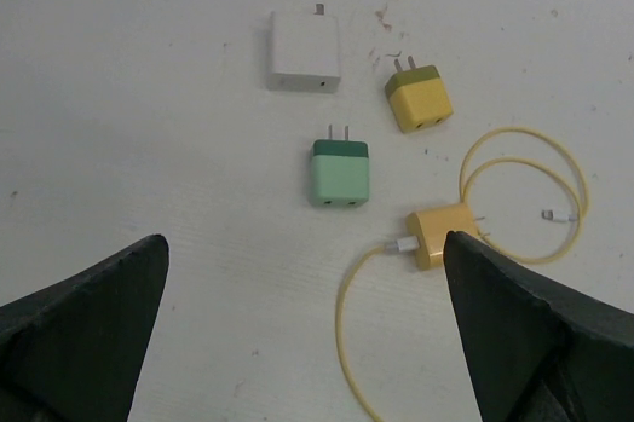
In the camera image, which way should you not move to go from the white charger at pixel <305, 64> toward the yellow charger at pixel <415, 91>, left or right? left
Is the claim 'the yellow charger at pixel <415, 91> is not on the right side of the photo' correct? no
